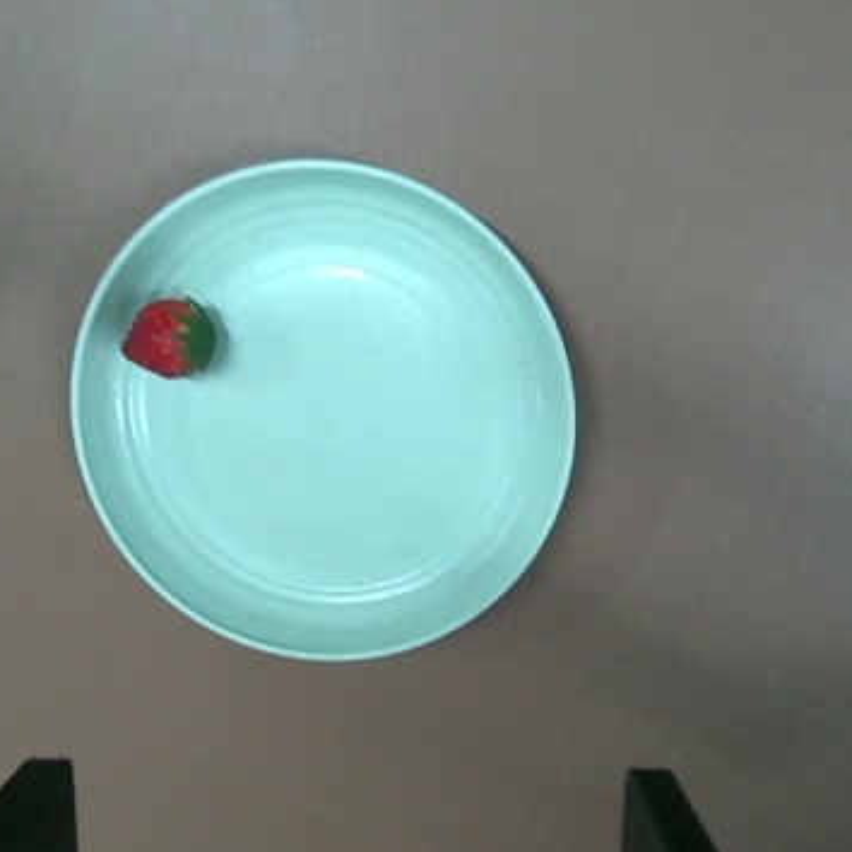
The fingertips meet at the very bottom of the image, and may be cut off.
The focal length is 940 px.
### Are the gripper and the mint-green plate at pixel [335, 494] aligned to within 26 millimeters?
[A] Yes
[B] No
B

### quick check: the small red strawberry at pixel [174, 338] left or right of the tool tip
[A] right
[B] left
B

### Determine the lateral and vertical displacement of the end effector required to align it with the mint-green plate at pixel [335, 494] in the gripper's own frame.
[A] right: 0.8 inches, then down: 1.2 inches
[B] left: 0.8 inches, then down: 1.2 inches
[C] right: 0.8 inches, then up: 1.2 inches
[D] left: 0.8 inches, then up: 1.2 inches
D

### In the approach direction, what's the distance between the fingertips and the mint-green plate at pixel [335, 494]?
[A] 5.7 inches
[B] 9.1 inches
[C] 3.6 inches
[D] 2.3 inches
B

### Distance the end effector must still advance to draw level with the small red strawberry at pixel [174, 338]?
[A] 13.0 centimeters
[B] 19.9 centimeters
B

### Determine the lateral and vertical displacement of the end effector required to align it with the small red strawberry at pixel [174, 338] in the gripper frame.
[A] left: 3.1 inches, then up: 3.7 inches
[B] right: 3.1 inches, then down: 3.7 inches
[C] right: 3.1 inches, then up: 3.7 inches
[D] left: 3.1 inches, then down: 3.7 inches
A

